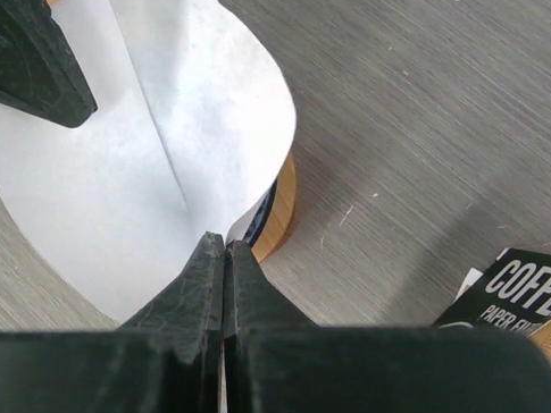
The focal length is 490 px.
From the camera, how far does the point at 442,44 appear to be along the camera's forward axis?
35.9cm

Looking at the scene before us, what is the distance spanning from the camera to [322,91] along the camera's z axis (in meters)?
0.37

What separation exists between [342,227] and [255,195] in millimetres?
223

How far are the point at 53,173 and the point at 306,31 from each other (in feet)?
0.87

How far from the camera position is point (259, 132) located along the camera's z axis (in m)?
0.15

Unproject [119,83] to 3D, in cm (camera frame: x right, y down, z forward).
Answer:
(-5.1, -4.1, 15.7)

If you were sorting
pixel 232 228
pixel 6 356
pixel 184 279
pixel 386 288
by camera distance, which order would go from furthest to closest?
1. pixel 386 288
2. pixel 232 228
3. pixel 184 279
4. pixel 6 356

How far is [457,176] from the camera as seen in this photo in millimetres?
353

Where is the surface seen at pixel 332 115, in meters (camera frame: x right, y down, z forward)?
(0.041, -0.067, 0.364)

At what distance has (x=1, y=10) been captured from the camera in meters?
0.11

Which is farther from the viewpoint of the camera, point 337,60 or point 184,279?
point 337,60

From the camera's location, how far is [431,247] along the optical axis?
353mm

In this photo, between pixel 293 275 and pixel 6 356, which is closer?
pixel 6 356

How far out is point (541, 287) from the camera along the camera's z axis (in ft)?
0.87

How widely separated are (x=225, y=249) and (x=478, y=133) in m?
0.28

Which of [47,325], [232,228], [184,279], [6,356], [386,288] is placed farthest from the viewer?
[47,325]

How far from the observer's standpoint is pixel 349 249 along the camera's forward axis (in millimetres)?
359

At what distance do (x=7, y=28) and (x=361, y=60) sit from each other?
28.8 cm

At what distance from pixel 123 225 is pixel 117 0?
72 millimetres

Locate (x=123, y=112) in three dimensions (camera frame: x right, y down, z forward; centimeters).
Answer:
(-5.0, -3.1, 15.8)

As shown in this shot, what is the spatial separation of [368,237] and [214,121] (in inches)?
8.96

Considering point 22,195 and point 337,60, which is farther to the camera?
point 337,60

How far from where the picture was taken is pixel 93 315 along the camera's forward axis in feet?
1.24
